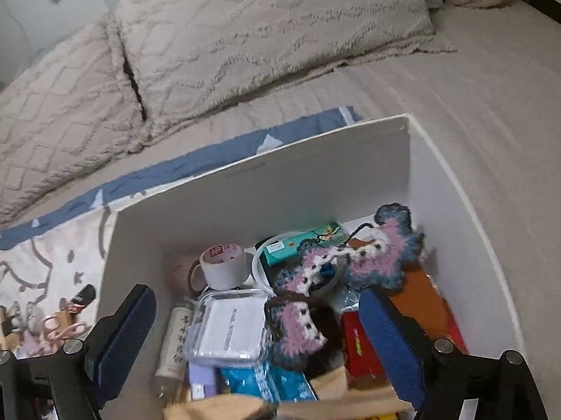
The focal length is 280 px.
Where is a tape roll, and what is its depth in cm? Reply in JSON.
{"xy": [224, 265], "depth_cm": 26.1}
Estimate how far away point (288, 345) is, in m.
0.183
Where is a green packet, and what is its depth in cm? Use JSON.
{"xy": [284, 248], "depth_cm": 26.0}
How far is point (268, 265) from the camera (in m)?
0.255
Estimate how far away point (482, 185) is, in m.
0.246
